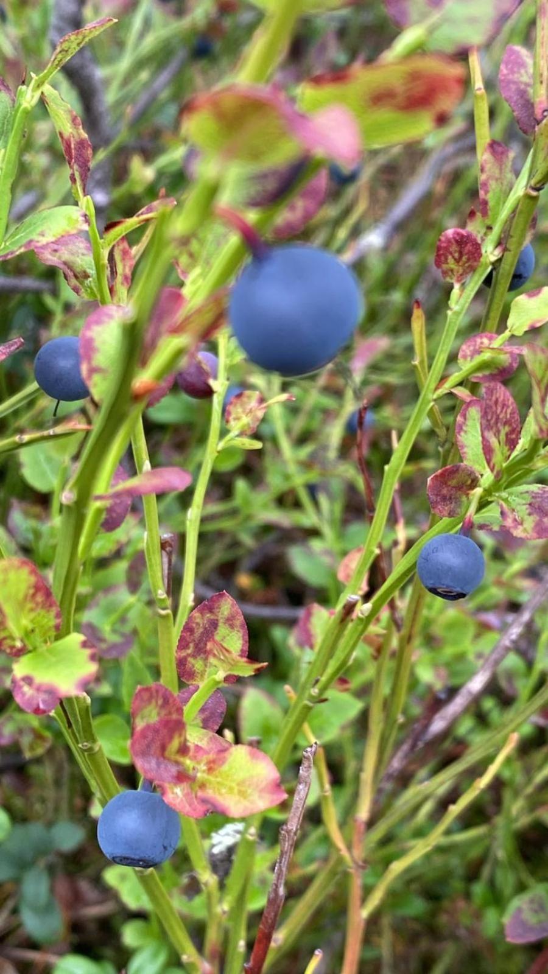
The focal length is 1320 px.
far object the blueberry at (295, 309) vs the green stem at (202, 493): green stem
